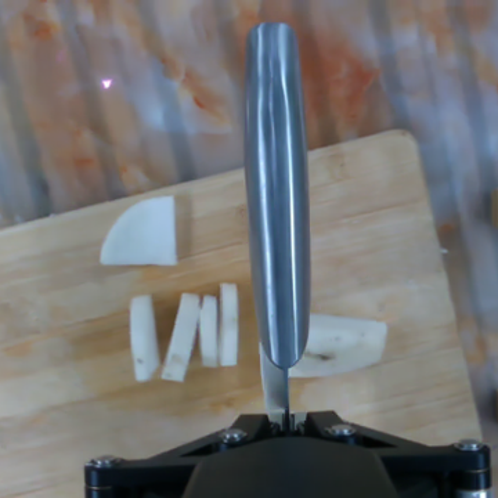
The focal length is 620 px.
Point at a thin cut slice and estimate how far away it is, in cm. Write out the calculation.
Pixel: (141, 237)
Endpoints: (109, 231), (174, 231)
Size in the image = 174 - 109 = 65 px
Physical size ≈ 3.3 cm
Distance = focal length × physical size / size in the image = 620 × 3.3 / 65 = 31.5 cm
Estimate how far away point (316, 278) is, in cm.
33.2
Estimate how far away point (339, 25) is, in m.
0.34
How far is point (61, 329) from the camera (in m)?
0.33
